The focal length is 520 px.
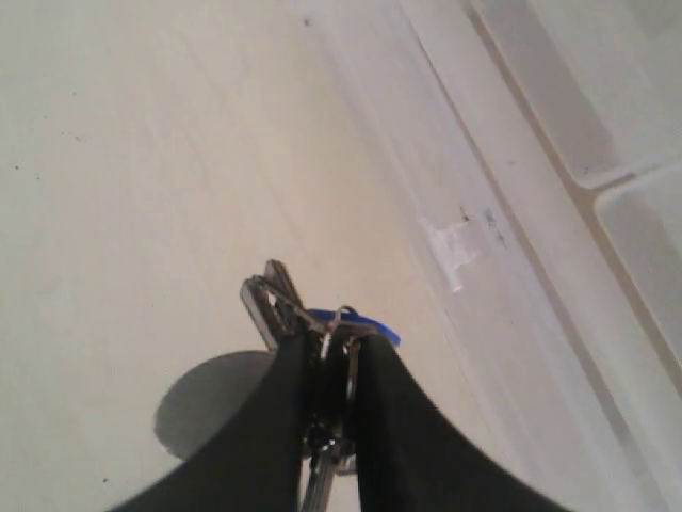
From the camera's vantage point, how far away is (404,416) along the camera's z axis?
0.272 ft

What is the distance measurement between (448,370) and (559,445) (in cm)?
7.1

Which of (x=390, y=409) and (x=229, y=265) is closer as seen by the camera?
(x=390, y=409)

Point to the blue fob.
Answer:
[383, 331]

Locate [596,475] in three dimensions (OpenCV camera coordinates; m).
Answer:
(0.137, 0.128, 0.282)

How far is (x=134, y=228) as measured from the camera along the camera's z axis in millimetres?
275

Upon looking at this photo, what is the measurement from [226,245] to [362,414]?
7.56 inches

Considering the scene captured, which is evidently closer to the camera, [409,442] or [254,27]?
[409,442]

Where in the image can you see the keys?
(279, 304)

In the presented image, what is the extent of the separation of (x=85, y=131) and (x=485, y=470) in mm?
278

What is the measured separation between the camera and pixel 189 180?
11.24 inches

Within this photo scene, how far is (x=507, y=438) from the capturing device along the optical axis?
278mm

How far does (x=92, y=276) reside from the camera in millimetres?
266

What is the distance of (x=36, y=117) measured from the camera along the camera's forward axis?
0.921ft

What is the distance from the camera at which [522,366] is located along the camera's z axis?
28.9 centimetres

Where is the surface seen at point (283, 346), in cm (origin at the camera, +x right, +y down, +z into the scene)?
(-1.2, 2.3, 11.0)

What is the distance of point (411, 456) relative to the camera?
0.072m

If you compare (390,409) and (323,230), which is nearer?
(390,409)

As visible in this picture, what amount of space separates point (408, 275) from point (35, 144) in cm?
21.0
